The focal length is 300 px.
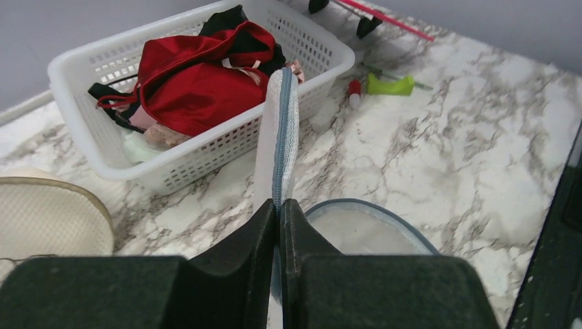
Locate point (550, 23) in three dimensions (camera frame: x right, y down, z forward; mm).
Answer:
(483, -273, 555)

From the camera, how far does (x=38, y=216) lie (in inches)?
11.12

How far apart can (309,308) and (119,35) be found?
515 millimetres

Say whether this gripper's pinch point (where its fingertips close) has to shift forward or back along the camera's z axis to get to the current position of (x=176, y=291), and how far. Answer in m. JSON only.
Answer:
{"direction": "back", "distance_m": 0.117}

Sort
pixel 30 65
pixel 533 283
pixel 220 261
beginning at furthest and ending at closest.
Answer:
1. pixel 30 65
2. pixel 533 283
3. pixel 220 261

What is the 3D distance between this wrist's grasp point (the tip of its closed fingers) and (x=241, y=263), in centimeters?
8.0

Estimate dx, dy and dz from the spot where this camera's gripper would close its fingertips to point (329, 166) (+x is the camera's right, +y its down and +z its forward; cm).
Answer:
(5.7, -2.2, 27.2)

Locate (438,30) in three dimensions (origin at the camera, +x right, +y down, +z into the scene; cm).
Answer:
(31.5, -30.1, 64.1)

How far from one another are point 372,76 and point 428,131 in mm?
133

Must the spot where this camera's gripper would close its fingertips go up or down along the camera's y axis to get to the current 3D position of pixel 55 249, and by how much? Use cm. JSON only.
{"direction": "down", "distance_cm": 6.1}

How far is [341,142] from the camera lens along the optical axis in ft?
1.47

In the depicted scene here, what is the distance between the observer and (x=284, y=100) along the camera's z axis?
0.501ft

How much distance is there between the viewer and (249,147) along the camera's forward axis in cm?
42.4

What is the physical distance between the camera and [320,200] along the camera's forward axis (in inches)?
15.26

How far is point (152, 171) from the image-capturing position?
312mm

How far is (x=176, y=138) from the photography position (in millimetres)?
335

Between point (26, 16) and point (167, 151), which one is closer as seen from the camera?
point (167, 151)

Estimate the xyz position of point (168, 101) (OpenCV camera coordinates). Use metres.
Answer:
(-0.134, -0.071, 0.316)

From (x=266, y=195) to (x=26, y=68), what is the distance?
0.57 m

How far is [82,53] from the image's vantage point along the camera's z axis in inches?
16.06

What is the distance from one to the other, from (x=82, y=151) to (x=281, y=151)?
0.26 m

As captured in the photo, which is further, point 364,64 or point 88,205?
point 364,64

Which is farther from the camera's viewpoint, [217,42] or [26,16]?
[26,16]

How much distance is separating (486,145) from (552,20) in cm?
32.8

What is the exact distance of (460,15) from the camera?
24.94 inches

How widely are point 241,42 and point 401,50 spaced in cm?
34.4

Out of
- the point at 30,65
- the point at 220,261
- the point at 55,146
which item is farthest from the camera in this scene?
the point at 30,65
